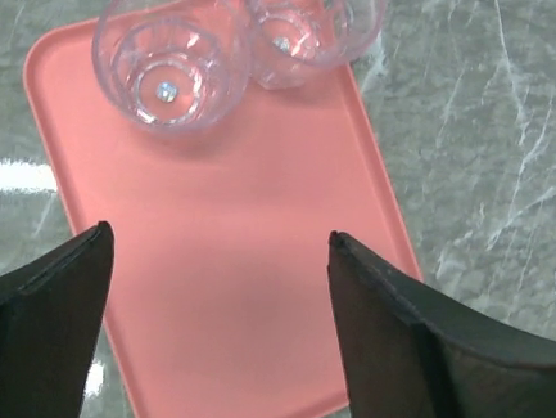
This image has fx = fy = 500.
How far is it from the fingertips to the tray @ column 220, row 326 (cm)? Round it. It measures 21 cm.
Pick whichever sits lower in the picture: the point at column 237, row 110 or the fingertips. In the picture, the fingertips appear lower than the point at column 237, row 110.
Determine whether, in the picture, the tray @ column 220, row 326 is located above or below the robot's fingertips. The tray @ column 220, row 326 appears below the robot's fingertips in the picture.
